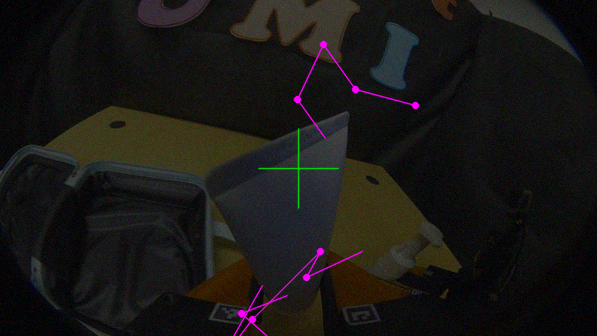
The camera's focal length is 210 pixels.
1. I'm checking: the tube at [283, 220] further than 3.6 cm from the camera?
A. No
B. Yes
B.
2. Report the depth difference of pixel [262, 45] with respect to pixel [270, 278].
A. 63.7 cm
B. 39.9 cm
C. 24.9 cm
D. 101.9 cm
B.
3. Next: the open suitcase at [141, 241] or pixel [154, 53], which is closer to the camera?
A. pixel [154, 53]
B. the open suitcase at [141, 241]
B.
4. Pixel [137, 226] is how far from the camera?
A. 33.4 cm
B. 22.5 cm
B.
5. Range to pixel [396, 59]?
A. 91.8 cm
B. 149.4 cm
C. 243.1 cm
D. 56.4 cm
D.
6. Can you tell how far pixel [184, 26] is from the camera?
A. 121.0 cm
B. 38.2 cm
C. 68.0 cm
B.
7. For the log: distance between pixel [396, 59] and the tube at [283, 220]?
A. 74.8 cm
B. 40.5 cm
A.
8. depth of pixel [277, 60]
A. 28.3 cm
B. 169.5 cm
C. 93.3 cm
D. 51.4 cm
D.
